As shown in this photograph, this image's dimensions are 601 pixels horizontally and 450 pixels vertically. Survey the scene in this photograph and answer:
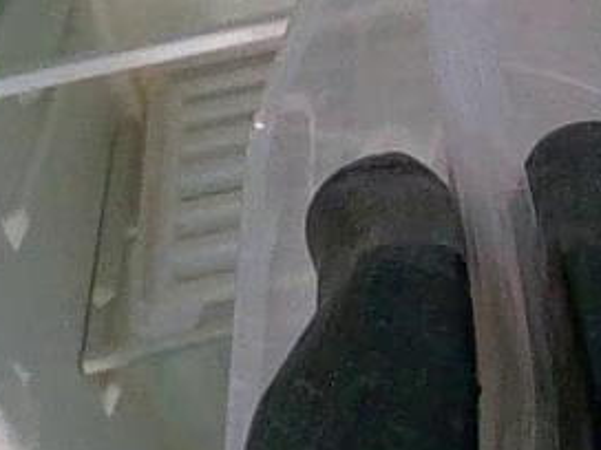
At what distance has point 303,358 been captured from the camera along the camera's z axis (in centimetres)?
6.9

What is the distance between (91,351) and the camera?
51.8 centimetres

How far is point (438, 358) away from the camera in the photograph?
0.065 m

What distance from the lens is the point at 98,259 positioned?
565 millimetres

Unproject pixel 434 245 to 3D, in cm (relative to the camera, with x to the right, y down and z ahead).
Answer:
(1.1, 0.2, 7.5)

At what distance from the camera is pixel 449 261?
0.242 ft

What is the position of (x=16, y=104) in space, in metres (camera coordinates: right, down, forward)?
(-0.151, -0.065, 0.492)

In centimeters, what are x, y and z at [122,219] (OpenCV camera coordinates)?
(-11.2, -0.4, 58.3)

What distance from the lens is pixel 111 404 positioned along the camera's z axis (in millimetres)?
545

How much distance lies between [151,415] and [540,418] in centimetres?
53.9

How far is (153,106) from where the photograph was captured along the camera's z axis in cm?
66.3

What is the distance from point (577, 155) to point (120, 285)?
0.471 meters

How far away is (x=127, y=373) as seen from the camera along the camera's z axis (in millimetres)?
552

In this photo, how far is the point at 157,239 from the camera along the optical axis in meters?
0.550

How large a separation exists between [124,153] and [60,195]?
0.106 meters
